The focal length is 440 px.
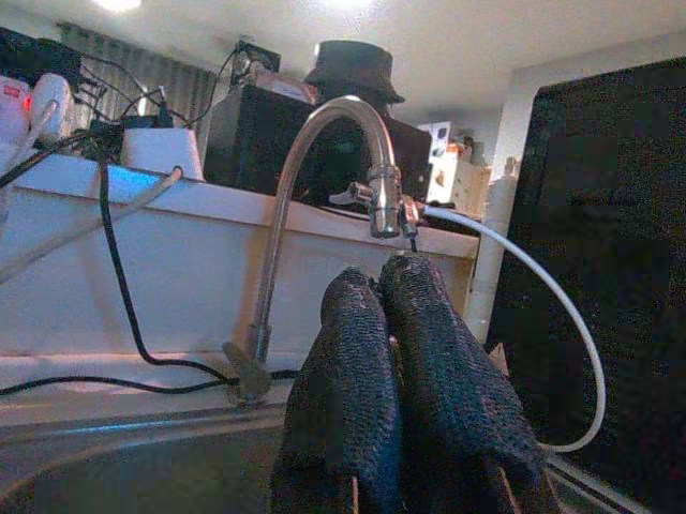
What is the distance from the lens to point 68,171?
38.6cm

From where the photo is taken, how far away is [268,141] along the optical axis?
1.905 ft

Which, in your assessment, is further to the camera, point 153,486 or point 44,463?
point 153,486

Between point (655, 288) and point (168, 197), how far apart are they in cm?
49.7

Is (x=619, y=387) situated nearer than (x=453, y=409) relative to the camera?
No

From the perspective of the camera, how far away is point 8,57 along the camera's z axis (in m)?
0.395

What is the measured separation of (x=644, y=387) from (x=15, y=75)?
679 mm

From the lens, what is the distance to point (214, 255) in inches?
19.21

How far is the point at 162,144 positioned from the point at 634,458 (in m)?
0.562

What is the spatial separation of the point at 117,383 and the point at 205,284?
5.30 inches

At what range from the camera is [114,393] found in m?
0.449

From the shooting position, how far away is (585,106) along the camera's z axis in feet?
1.601

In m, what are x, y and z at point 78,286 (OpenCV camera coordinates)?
(-0.263, 0.029, 0.425)

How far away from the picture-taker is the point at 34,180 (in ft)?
1.231

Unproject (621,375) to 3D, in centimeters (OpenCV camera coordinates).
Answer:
(28.9, 12.4, 45.0)

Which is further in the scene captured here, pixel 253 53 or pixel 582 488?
pixel 253 53

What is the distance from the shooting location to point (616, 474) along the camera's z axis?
0.446 m
